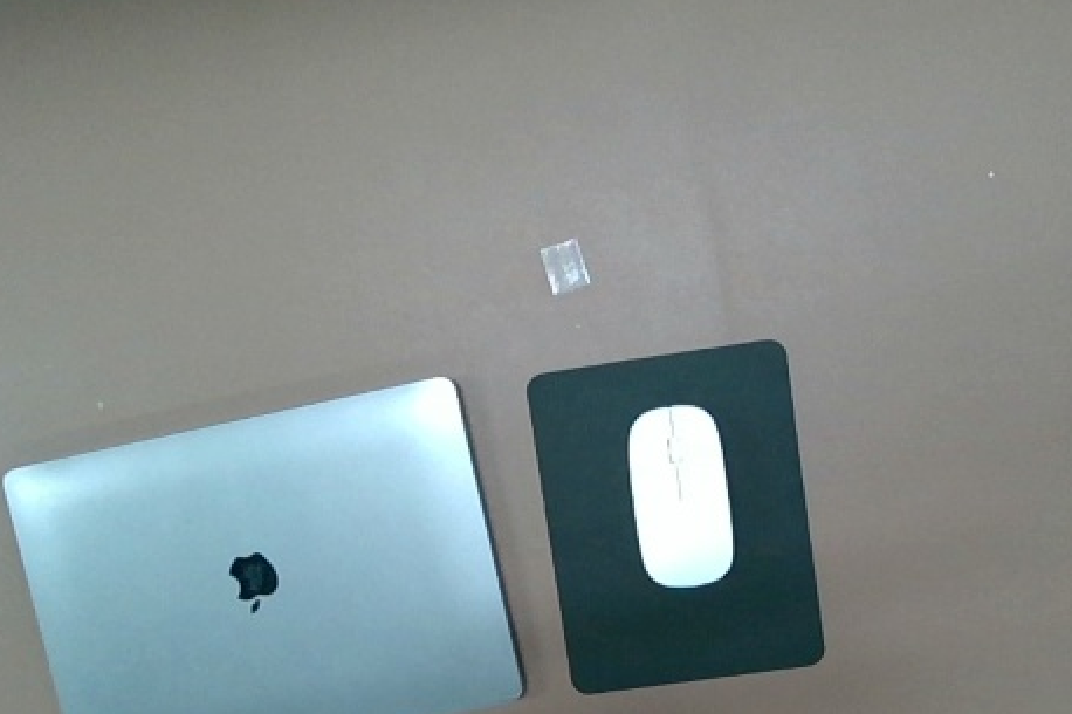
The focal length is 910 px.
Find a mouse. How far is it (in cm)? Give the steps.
Pixel: (679, 483)
Endpoints: (669, 406), (692, 587)
Size in pixels = √((692 - 669)² + (587 - 406)²) = 182 px
Physical size ≈ 11.5 cm
Distance from the camera = focal length × physical size / size in pixels = 910 × 11.5 / 182 = 57.5 cm
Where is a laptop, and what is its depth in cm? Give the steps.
Pixel: (275, 579)
Endpoints: (41, 633), (487, 536)
Size in pixels = √((487 - 41)² + (633 - 536)²) = 456 px
Physical size ≈ 30.4 cm
Distance from the camera = focal length × physical size / size in pixels = 910 × 30.4 / 456 = 60.7 cm
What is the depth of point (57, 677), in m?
0.591
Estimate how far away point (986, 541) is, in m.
0.564
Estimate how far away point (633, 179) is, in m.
0.555
